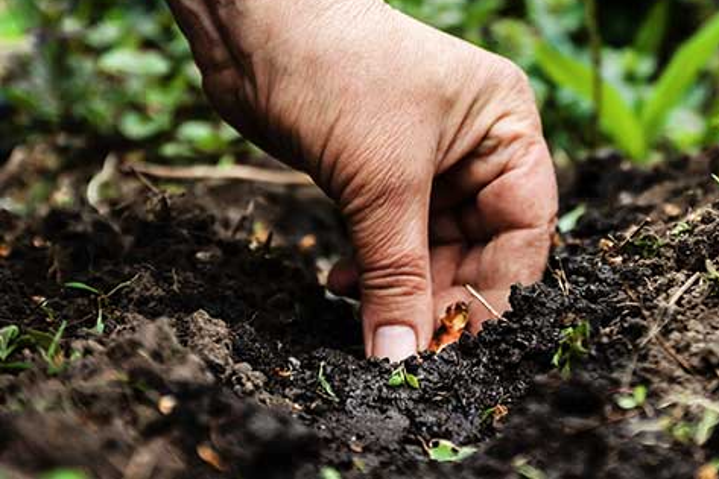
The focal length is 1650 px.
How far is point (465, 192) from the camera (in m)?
0.612
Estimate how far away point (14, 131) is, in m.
0.862
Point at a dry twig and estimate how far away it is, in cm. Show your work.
Location: (222, 174)
Endpoints: (126, 166), (312, 180)
Apparent size = sqrt((312 - 126)^2 + (180 - 166)^2) = 187 px
True size: about 8.8 cm
Distance from the camera = focal length * true size / apparent size = 1650 * 8.8 / 187 = 77.6 cm
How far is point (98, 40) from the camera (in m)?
0.921
